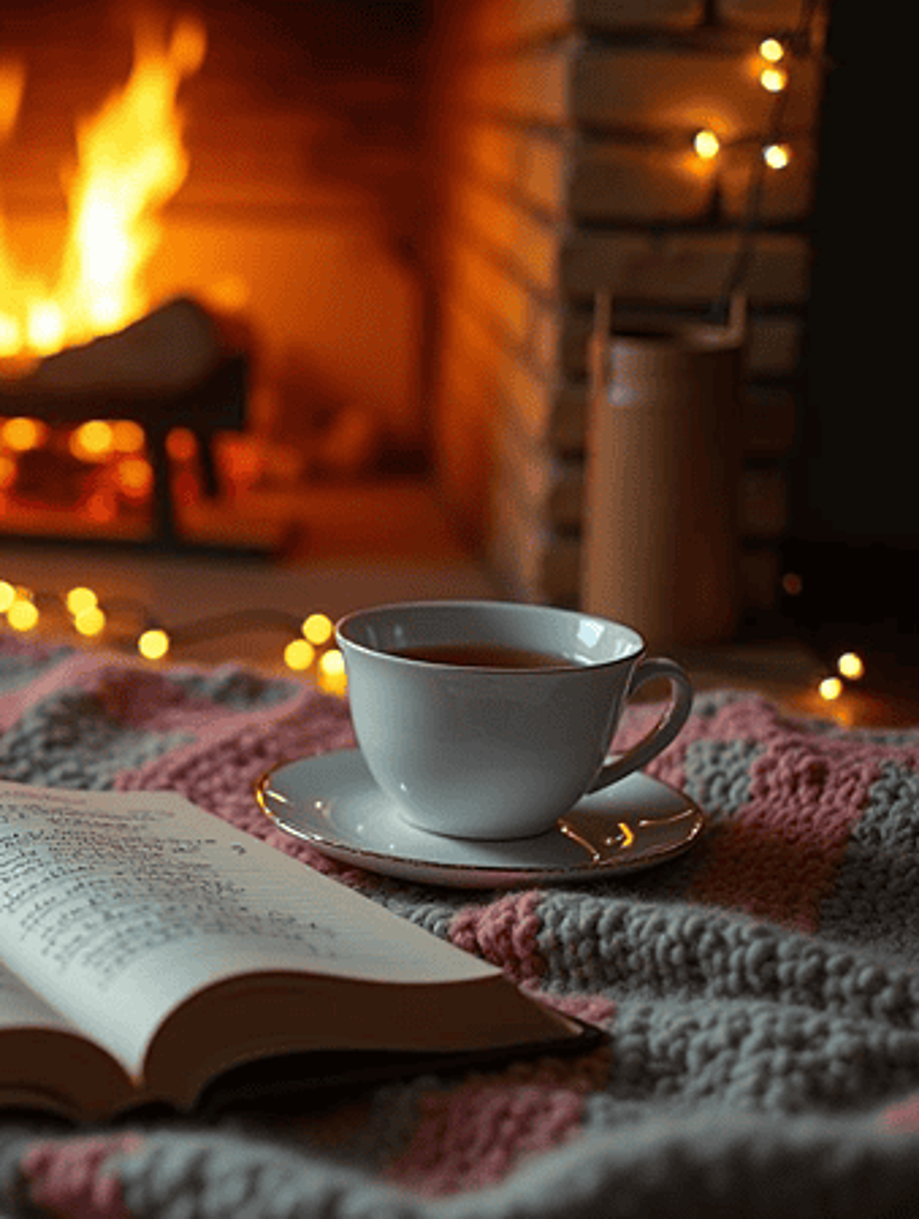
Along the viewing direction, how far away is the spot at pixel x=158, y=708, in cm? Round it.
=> 102 cm.
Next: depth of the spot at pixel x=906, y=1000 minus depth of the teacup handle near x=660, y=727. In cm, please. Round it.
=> -14 cm.
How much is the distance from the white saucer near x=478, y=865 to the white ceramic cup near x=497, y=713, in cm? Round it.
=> 5 cm.
